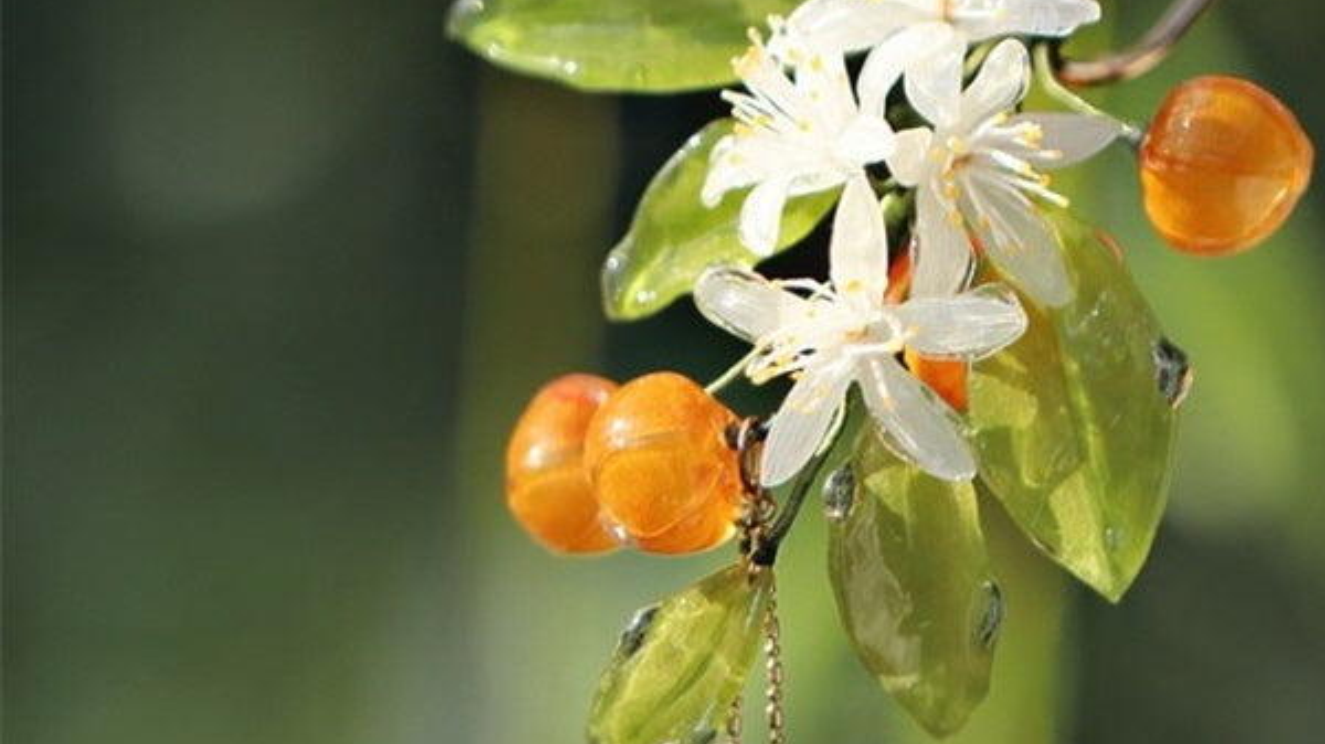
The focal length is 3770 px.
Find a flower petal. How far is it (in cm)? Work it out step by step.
Pixel: (804, 418)
Endpoints: (765, 486), (846, 354)
Size in the image = sqrt((846 - 765)^2 + (486 - 354)^2) = 155 px
Real size ≈ 1.2 cm
Distance from the camera = focal length * real size / size in the image = 3770 * 1.2 / 155 = 29.2 cm
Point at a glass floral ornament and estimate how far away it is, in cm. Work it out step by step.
Pixel: (862, 343)
Endpoints: (694, 299), (1008, 343)
Size in the image = sqrt((1008 - 694)^2 + (343 - 299)^2) = 317 px
Real size ≈ 2.5 cm
Distance from the camera = focal length * real size / size in the image = 3770 * 2.5 / 317 = 29.7 cm
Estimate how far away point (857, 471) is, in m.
0.30
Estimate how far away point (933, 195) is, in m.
0.29
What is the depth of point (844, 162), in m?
0.29
